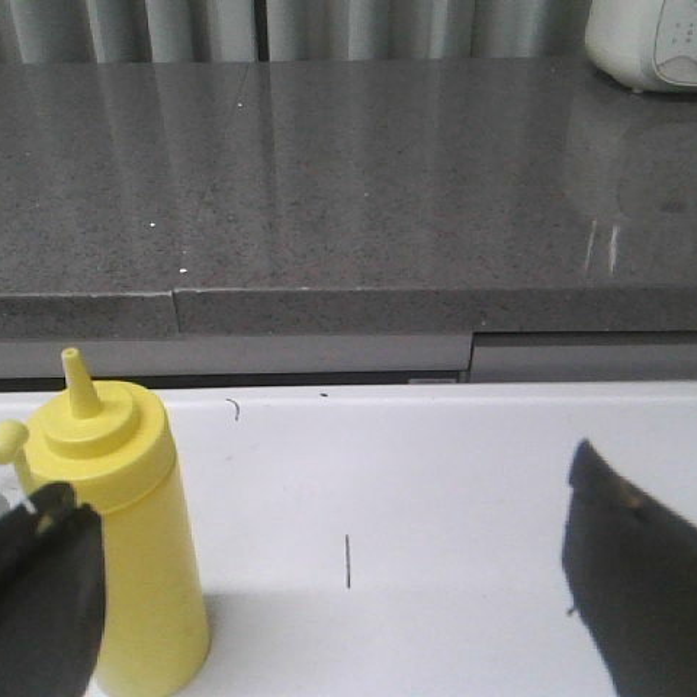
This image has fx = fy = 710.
> lateral delta fingertips to the bottle at <100, 436>
Measure in inches. Digits only. Use signs: + is left.
3.4
> Tell me how much farther the gripper must advance to line up with the bottle at <100, 436>. Measure in inches. Digits only.
5.9
